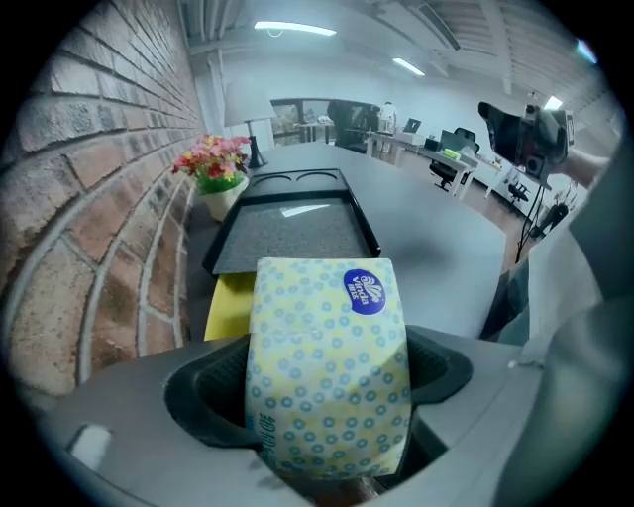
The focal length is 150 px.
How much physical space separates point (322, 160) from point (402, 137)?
4.094 ft

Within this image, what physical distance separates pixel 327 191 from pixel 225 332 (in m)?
0.257

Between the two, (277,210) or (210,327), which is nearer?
(210,327)

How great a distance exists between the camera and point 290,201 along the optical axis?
24.5 centimetres

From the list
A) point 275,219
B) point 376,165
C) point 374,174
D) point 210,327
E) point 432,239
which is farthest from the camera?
point 376,165

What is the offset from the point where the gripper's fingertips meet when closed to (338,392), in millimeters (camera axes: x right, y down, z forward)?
(0, 13, -54)

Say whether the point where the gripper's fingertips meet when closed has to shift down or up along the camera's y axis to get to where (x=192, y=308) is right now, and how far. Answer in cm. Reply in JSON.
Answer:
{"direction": "down", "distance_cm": 3.2}

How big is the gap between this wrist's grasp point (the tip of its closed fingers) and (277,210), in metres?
0.188

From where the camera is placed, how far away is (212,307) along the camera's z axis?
0.143m

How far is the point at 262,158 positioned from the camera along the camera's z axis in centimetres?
58.7

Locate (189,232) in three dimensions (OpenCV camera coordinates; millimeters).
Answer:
(-340, -58, 309)

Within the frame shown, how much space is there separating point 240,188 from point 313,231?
210 millimetres

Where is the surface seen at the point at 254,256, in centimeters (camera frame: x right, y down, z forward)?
(-8.0, 0.3, 16.8)

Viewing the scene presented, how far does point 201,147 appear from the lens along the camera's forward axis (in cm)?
17.7

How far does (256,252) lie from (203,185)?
0.777ft

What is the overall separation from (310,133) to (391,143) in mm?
2614

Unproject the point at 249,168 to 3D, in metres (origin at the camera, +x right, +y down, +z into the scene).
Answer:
(-0.327, -0.388, 0.581)

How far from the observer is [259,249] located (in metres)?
0.176

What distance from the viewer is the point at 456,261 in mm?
235

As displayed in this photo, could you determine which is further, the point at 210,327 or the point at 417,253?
the point at 417,253

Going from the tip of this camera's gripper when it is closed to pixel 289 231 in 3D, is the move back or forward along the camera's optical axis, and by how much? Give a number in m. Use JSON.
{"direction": "forward", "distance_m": 0.085}

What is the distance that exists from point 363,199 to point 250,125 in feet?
1.931

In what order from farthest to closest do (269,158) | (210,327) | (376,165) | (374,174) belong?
(269,158)
(376,165)
(374,174)
(210,327)

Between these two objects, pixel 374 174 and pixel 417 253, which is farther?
pixel 374 174

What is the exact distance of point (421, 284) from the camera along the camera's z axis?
8.18 inches

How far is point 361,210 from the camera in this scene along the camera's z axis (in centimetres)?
19.9

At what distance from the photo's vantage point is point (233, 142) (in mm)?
193
